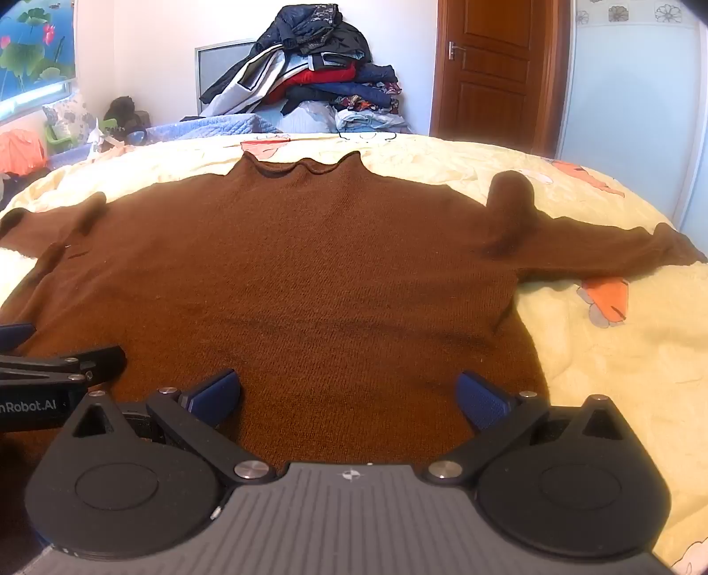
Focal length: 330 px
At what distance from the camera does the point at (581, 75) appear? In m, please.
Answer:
0.79 m
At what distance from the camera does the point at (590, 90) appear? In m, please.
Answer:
0.76 m
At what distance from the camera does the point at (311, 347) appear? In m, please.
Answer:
0.15 m
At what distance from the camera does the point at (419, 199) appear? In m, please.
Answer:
0.29 m
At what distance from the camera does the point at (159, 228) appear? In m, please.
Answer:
0.25 m
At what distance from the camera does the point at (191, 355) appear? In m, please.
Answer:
0.15 m
